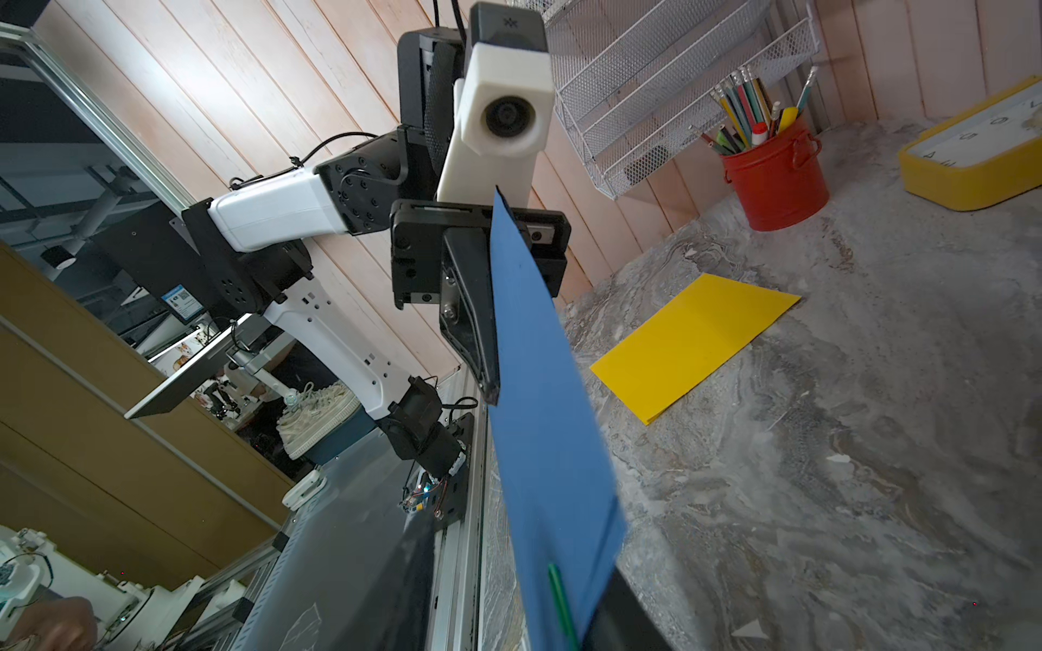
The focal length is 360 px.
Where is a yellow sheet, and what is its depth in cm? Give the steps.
Location: (718, 315)
Endpoints: (618, 397), (753, 286)
Apparent span = sqrt((753 - 618)^2 + (397 - 286)^2) = 175 px
Actual span ≈ 21.8 cm
Depth = focal length * actual span / apparent span = 360 * 21.8 / 175 = 44.8 cm
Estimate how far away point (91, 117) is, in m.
0.642
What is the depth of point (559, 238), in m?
0.202
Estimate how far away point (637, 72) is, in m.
0.570
